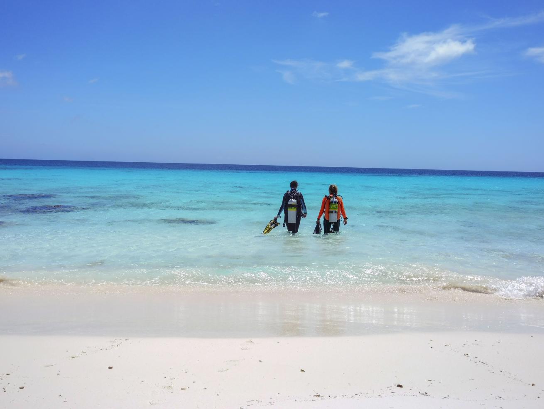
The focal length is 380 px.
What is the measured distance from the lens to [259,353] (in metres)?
3.64

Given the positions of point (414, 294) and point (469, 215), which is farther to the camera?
point (469, 215)

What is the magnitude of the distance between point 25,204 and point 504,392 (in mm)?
18180

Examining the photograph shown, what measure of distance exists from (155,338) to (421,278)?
15.0 feet

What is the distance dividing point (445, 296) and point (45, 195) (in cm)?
2089

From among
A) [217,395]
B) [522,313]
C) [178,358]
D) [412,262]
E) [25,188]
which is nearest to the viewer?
[217,395]

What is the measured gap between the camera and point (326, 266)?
7.01m

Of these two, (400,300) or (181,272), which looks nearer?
(400,300)

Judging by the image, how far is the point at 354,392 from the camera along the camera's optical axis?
2.99 m

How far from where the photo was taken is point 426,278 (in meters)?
6.51

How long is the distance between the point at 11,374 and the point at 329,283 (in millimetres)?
4262

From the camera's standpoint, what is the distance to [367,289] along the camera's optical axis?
5832 mm

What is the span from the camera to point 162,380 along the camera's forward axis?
3.13 metres

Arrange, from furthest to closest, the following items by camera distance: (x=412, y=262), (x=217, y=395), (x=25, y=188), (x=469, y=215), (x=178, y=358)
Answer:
(x=25, y=188)
(x=469, y=215)
(x=412, y=262)
(x=178, y=358)
(x=217, y=395)

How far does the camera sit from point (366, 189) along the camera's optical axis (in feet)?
107

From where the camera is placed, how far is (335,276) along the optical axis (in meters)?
6.49

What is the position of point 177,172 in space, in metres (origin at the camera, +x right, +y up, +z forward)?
(-18.27, 6.18, 72.62)

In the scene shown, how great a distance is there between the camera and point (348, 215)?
1458cm

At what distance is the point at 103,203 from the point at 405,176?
70.3 meters

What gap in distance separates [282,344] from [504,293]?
13.1 feet

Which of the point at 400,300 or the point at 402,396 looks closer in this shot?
the point at 402,396

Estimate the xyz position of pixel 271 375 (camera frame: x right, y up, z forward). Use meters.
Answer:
(-0.01, -1.47, 3.24)

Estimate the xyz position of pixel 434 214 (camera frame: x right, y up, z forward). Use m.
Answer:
(6.66, -0.43, 15.38)
